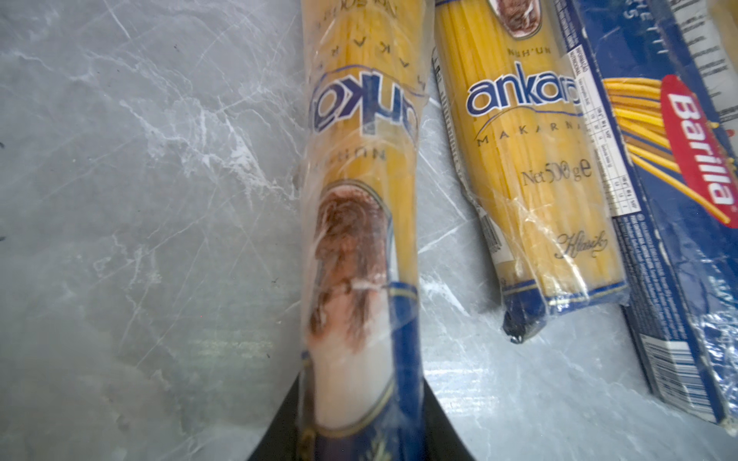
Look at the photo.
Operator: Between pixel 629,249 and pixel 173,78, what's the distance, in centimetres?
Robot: 27.8cm.
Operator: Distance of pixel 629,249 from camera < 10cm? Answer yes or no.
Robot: No.
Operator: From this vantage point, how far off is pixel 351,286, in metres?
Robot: 0.065m.
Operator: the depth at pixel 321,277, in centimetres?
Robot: 6.9cm.
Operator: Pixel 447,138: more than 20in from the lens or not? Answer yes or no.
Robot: No.
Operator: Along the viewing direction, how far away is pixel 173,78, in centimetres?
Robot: 14.6cm.
